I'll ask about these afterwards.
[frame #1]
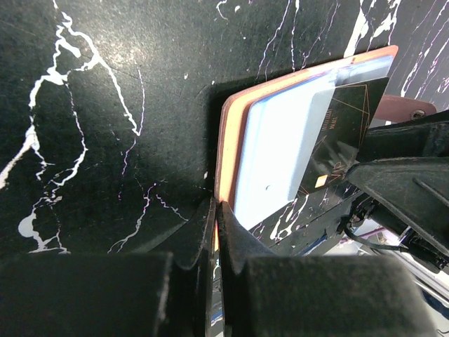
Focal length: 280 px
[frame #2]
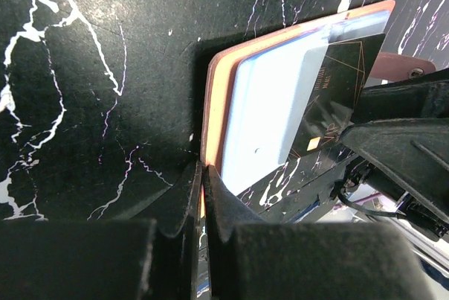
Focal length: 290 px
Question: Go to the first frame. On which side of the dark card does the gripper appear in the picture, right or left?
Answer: left

